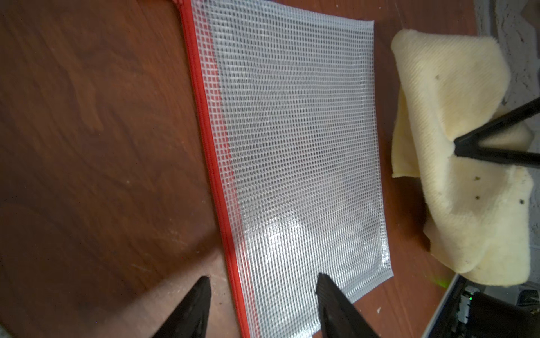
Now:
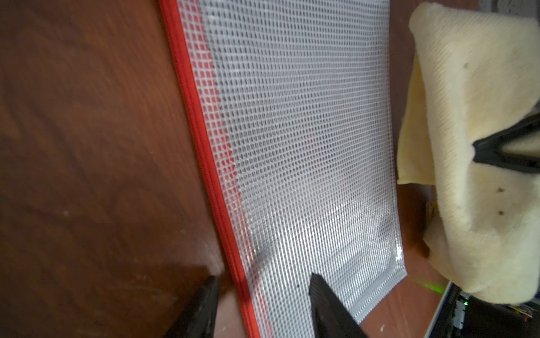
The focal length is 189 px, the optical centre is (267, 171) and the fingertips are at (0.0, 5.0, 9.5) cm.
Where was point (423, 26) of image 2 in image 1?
[400, 48]
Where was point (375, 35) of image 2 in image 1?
[360, 56]
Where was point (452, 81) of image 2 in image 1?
[425, 90]
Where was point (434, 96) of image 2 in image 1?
[411, 102]
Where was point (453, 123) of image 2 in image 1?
[428, 123]
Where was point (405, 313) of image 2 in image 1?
[404, 300]
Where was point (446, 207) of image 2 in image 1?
[429, 194]
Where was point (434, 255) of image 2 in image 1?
[433, 245]
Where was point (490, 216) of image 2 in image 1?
[468, 200]
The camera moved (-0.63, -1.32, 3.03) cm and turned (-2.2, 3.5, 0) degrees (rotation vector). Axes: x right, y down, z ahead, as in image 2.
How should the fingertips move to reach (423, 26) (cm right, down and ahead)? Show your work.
In image 1: (400, 48)
Lens distortion: small
Corrected for the turn = (400, 48) rotated by (2.2, -3.5, 0) degrees = (387, 43)
Shift in x = 387 − 423 = -36 px
Pixels from centre = 387 − 267 = 120 px
Depth = (focal length × move right − pixels from centre × move ahead) ÷ shift = (189 × (-0.63) − 120 × 3.03) ÷ (-36) = (-119.07 − 363.6) ÷ (-36) = -482.67 ÷ (-36) = 13.4 cm
Right of the camera ≈ 11.1 cm
Down from the camera ≈ -9.6 cm
From the fingertips = (right, down, depth) − fingertips = (11.1, -9.6, 13.4) − (0.0, 5.0, 9.5) = (11.1, -14.6, 3.9) cm
Between the fingers? no
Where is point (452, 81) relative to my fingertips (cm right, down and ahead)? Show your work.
In image 1: (425, 90)
Lens distortion: small
Corrected for the turn = (425, 90) rotated by (2.2, -3.5, 0) degrees = (409, 85)
Shift in x = 409 − 452 = -43 px
Pixels from centre = 409 − 267 = 142 px
Depth = (focal length × move right − pixels from centre × move ahead) ÷ shift = (189 × (-0.63) − 142 × 3.03) ÷ (-43) = (-119.07 − 430.26) ÷ (-43) = -549.33 ÷ (-43) = 12.8 cm
Right of the camera ≈ 12.6 cm
Down from the camera ≈ -5.7 cm
From the fingertips = (right, down, depth) − fingertips = (12.6, -5.7, 12.8) − (0.0, 5.0, 9.5) = (12.6, -10.7, 3.3) cm
Between the fingers? no
